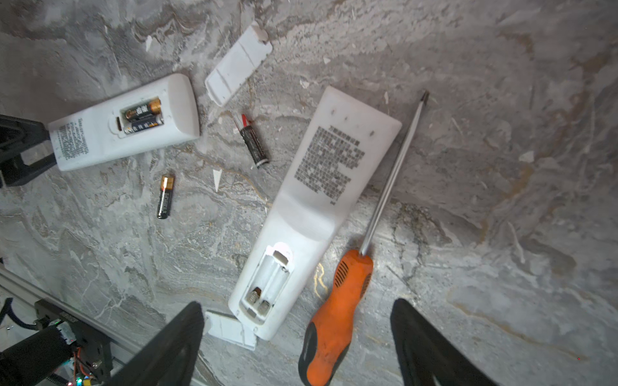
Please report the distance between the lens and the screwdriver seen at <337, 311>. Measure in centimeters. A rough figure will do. 15 centimeters
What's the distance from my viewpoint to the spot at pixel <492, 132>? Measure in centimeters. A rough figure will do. 12 centimeters
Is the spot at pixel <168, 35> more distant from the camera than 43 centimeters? no
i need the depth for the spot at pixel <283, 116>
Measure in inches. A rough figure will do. 6 inches
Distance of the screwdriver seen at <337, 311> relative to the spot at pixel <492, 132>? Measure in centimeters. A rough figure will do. 13 centimeters
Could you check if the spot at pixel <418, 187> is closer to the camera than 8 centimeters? no
